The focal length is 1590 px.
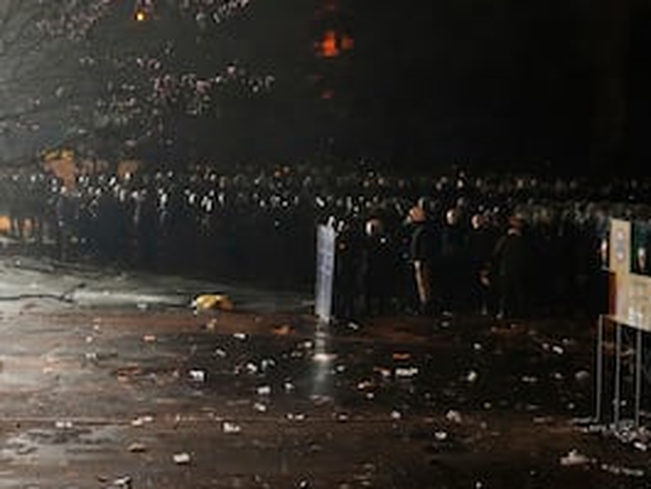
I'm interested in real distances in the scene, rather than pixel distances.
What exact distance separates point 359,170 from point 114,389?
2498 centimetres

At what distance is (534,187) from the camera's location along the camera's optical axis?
34.4 meters

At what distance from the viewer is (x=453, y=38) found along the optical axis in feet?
161

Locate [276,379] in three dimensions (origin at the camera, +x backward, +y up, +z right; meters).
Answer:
(-19.26, -1.62, -0.60)

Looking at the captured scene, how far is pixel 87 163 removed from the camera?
1899 inches

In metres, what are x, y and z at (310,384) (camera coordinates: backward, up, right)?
(-18.99, -1.65, -0.18)

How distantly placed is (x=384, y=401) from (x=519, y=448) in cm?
265

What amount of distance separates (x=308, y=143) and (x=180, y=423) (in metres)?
31.7

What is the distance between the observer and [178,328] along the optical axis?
2419 cm

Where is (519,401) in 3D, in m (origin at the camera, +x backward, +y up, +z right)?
(-18.29, -1.76, 2.17)

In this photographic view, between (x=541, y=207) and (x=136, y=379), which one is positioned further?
(x=541, y=207)

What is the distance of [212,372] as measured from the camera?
1979 centimetres

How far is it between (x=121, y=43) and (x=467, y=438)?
93.4 feet

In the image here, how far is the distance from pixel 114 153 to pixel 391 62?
1053cm

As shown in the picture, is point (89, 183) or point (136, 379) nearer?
point (136, 379)

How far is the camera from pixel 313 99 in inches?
1865

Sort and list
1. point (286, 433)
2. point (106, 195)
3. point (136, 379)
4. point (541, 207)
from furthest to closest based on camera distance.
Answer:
point (106, 195), point (541, 207), point (136, 379), point (286, 433)

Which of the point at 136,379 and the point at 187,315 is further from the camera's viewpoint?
the point at 187,315

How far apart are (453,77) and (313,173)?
9.56 metres

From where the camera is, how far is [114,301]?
2765 centimetres

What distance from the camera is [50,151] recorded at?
35.1 feet

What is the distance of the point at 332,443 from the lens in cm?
1539

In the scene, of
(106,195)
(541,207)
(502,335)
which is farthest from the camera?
(106,195)
